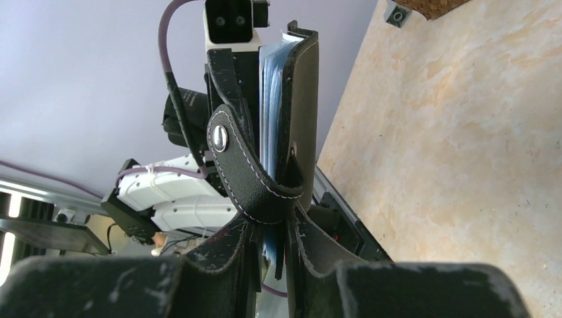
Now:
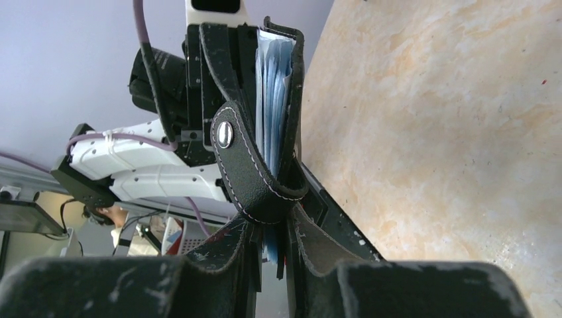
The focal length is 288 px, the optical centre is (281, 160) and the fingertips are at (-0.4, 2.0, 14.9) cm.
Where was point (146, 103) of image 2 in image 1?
[179, 139]
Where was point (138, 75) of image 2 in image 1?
[170, 114]
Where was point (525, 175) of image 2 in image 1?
out of view
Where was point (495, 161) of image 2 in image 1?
[555, 204]
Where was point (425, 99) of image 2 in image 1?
[468, 131]
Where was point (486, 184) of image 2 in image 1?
[545, 230]
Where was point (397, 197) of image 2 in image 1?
[440, 236]
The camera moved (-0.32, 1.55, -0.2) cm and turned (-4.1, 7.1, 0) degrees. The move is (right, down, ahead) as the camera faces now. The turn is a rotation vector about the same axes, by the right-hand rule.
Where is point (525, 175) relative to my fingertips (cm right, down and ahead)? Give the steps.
Match in image 1: out of view, so can't triangulate
Estimated depth: about 20.5 cm
Right of the camera: about 17.7 cm
Down from the camera: about 1.1 cm
From the fingertips = (right, down, depth) - fingertips = (17.7, 1.1, 20.5) - (-0.4, 2.0, 14.9) = (18.1, -0.9, 5.6) cm
Between the fingers? no
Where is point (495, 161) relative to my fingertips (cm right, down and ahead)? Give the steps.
Match in image 1: (555, 204)
Lens distortion: small
Corrected for the turn = (555, 204) rotated by (4.1, -7.1, 0) degrees = (492, 180)
Shift in y = 180 - 161 = 19 px
Pixels from centre = 180 - 160 = 20 px
Depth = (focal length * move down - pixels from centre * move ahead) / shift = (288 * 1.55 - 20 * (-0.2)) / 19 = (446.4 - (-4)) / 19 = 450.4 / 19 = 23.7 cm
Right of the camera: about 17.9 cm
Down from the camera: about 0.0 cm
From the fingertips = (right, down, depth) - fingertips = (17.9, 0.0, 23.7) - (-0.4, 2.0, 14.9) = (18.3, -2.0, 8.8) cm
Between the fingers? no
